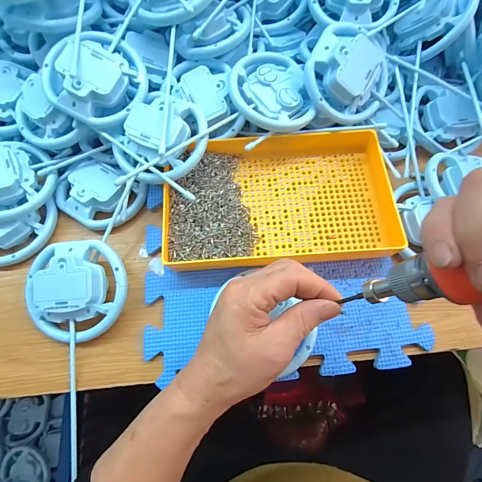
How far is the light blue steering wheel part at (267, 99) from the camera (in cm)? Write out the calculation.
Edges: (229, 95), (308, 95)
Physical size ≈ 8.9 cm
Apparent size = 308 - 229 = 79 px
Focal length ≈ 310 px
Distance from the camera = focal length * physical size / apparent size = 310 * 8.9 / 79 = 34.9 cm
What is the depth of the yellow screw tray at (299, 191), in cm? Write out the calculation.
Edges: (162, 214), (394, 198)
Physical size ≈ 26.6 cm
Apparent size = sqrt((394 - 162)^2 + (214 - 198)^2) = 233 px
Distance from the camera = focal length * physical size / apparent size = 310 * 26.6 / 233 = 35.4 cm
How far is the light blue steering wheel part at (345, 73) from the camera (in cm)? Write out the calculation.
Edges: (347, 22), (347, 125)
Physical size ≈ 11.4 cm
Apparent size = 125 - 22 = 103 px
Distance from the camera = focal length * physical size / apparent size = 310 * 11.4 / 103 = 34.3 cm
